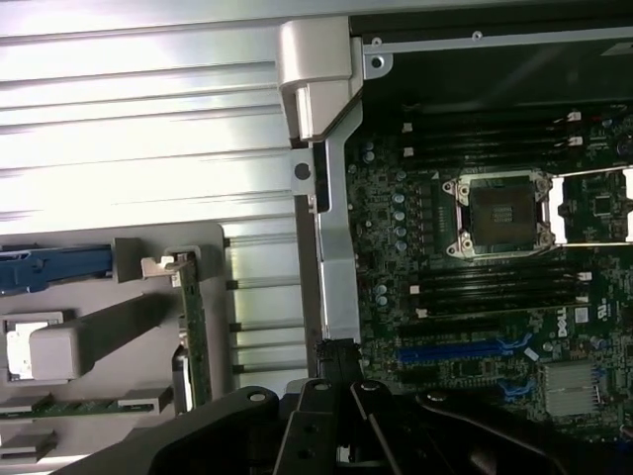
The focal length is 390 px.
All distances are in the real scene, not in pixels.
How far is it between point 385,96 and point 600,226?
23.1 centimetres

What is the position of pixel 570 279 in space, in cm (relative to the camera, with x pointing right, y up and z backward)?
(22.4, -3.3, -34.0)

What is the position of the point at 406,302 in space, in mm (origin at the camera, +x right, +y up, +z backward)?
(80, -53, -342)

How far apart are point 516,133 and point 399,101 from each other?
4.60 inches

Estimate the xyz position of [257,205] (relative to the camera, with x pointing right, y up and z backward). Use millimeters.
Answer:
(-53, 34, -358)

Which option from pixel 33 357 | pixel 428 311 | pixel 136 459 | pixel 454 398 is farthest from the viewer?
pixel 428 311

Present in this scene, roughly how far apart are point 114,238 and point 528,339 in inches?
14.08

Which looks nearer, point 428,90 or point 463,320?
point 428,90

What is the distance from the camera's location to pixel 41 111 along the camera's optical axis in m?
0.356

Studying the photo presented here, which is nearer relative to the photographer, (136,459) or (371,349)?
(136,459)

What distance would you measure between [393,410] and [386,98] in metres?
0.250

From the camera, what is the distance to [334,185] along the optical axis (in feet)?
0.677

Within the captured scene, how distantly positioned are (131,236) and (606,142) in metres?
0.437

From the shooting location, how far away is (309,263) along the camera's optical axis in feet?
1.125

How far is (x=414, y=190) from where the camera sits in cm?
34.0

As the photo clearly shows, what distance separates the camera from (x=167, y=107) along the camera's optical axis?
0.355 meters

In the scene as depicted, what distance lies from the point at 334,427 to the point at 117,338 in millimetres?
235

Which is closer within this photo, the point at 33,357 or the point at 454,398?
the point at 454,398

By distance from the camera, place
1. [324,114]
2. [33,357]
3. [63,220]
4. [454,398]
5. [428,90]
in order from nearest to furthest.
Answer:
[454,398], [324,114], [33,357], [428,90], [63,220]

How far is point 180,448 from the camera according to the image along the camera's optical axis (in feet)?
0.259

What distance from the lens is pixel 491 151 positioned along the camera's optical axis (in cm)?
33.9

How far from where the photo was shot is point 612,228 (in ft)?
1.128

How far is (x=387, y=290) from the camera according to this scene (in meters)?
0.343
